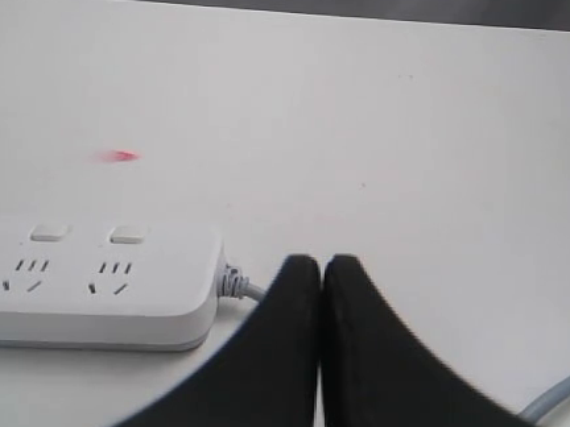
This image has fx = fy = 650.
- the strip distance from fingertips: 23.9cm
